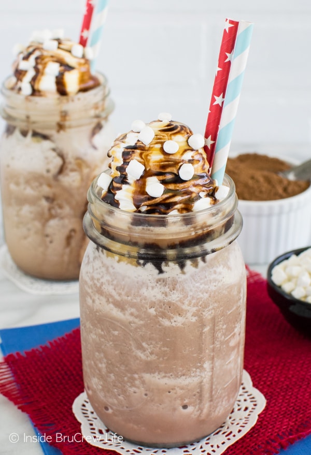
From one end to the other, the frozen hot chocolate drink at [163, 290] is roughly 17.2 centimetres.
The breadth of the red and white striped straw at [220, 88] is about 0.7 centimetres.
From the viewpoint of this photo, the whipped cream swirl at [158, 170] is 48.1 centimetres away.
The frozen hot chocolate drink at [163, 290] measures 8.5 centimetres across.
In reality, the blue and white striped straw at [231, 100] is 0.7 centimetres wide.
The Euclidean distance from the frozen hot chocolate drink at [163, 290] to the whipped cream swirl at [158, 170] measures 6.2 centimetres.
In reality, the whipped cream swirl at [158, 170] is 6.0 centimetres wide.
